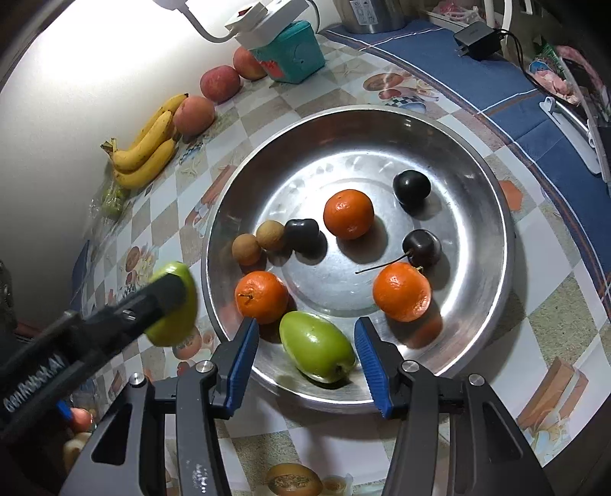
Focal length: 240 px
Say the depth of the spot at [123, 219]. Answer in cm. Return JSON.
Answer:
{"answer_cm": 36.5}
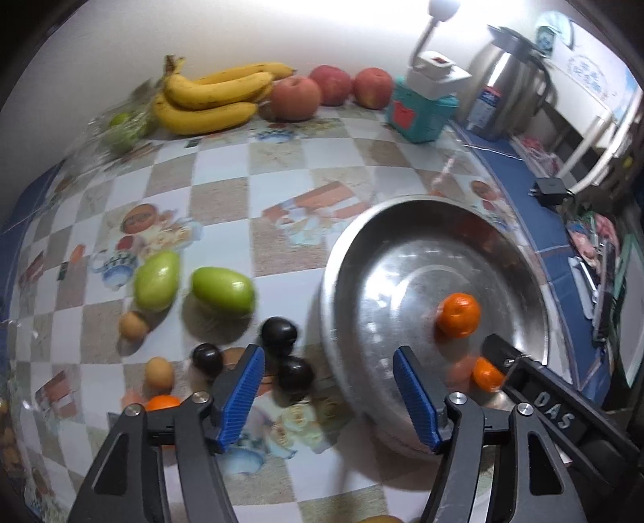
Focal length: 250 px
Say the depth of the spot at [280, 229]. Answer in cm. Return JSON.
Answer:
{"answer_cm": 22.0}
